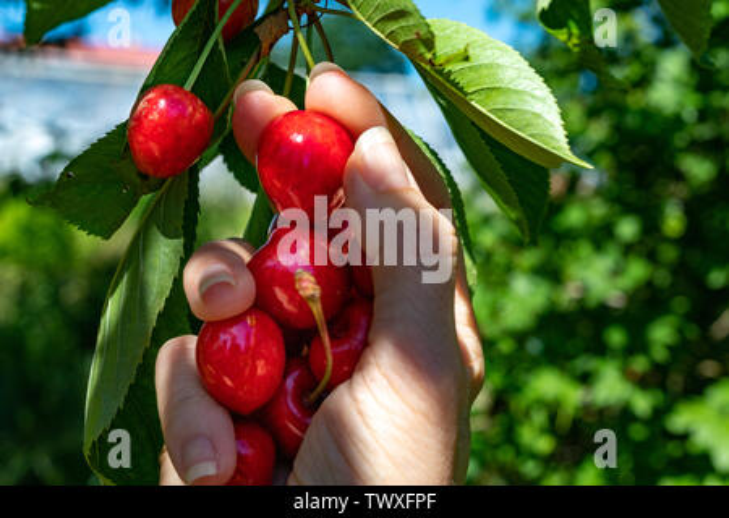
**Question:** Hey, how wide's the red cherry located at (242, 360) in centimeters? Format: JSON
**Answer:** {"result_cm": 2.2}

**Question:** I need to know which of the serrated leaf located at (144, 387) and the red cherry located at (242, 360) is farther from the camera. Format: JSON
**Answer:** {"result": "serrated leaf"}

